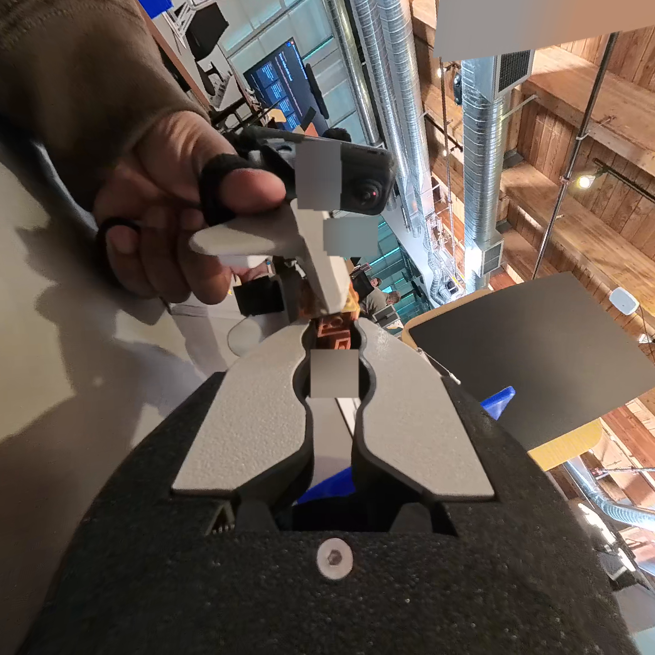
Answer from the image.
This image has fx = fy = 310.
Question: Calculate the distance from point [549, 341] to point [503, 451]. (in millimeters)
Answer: 656 millimeters

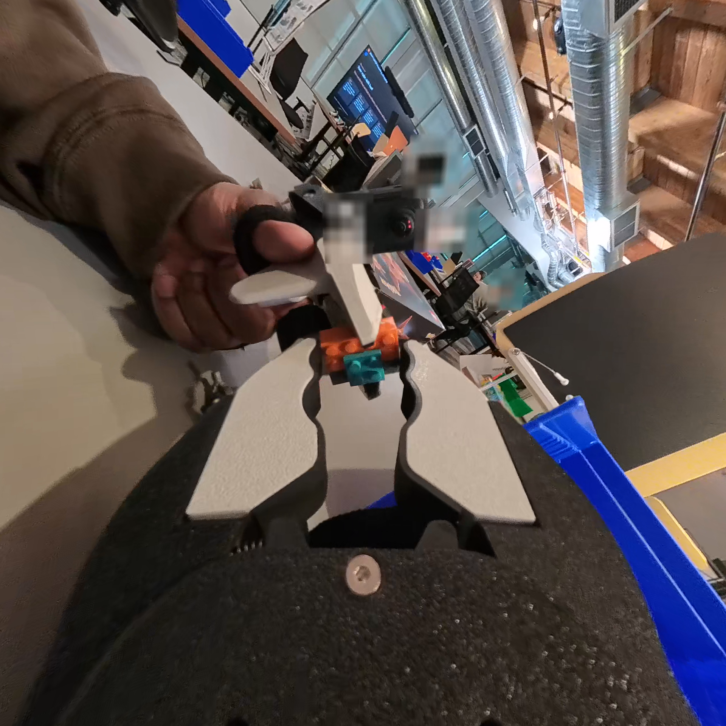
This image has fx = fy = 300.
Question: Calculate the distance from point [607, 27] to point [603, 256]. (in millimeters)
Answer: 3071 millimeters

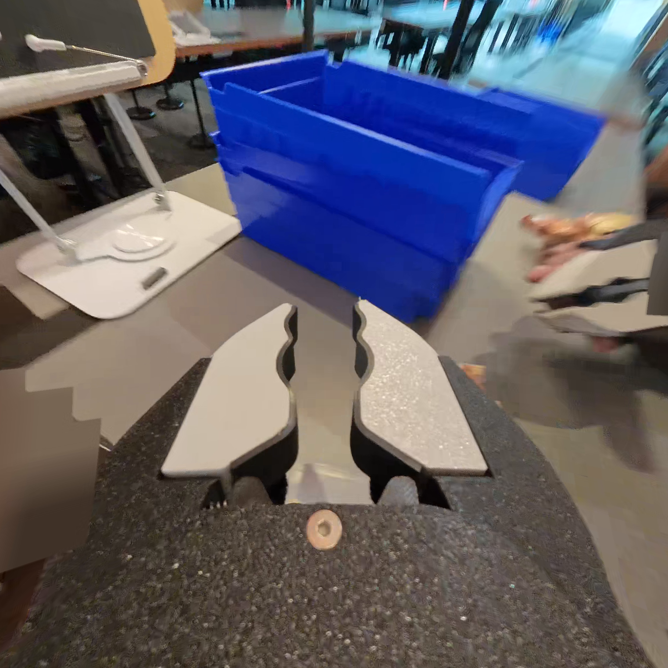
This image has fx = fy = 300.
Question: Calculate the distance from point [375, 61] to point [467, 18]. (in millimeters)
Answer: 3121 millimeters

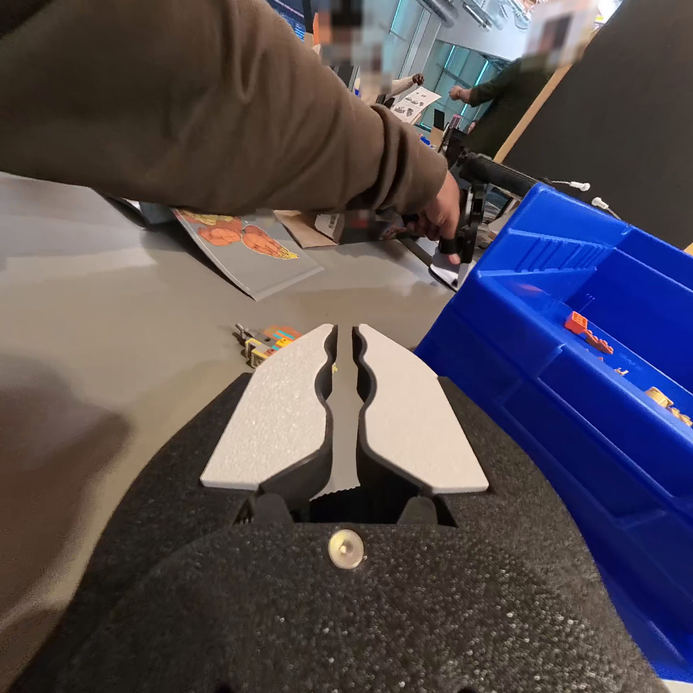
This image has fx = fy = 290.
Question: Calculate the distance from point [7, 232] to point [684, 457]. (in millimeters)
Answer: 459 millimeters

